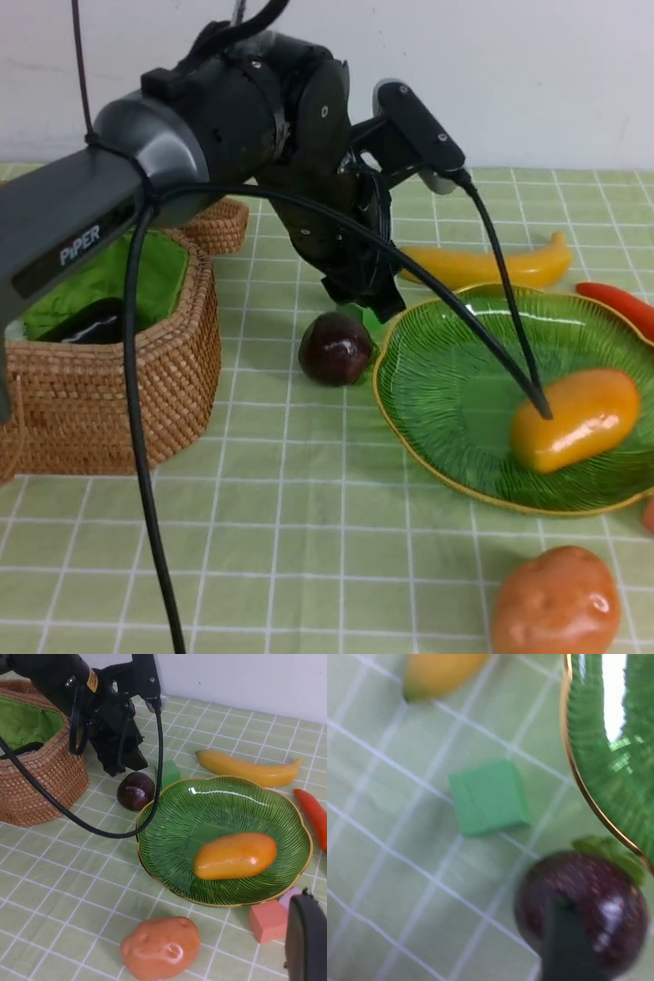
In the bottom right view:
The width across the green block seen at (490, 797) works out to 3.9 cm.
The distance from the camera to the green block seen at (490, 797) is 22.2 cm.
